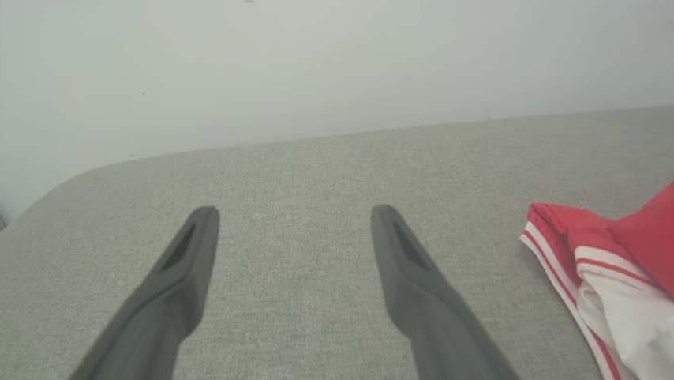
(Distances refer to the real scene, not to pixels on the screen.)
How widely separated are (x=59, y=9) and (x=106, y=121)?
0.630 ft

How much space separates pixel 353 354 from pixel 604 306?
0.14 meters

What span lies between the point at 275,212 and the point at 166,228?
0.10 metres

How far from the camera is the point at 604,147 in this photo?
397mm

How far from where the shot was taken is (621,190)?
0.33 metres

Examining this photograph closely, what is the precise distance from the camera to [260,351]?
0.746 ft

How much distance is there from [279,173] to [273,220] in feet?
0.30

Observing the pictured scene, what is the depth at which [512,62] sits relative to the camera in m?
0.64

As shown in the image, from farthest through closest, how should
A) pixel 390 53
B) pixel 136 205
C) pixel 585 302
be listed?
pixel 390 53
pixel 136 205
pixel 585 302

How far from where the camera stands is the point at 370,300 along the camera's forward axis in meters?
0.25

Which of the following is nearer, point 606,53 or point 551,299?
point 551,299

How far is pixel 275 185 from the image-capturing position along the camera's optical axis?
39.1cm

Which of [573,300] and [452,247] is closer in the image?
[573,300]

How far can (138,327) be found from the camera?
6.7 centimetres

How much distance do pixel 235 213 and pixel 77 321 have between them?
147 millimetres

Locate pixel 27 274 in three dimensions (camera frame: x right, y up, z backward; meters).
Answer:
(-0.271, -0.074, -0.314)

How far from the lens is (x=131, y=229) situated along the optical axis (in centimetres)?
35.0

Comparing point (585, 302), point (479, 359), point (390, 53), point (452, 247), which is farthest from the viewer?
point (390, 53)

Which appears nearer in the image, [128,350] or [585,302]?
[128,350]

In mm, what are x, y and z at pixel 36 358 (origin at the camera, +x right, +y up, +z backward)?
(-198, -112, -236)

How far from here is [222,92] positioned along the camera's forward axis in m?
0.65

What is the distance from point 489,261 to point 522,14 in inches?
19.20

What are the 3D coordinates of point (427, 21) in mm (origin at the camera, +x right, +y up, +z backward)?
(138, 259, -601)
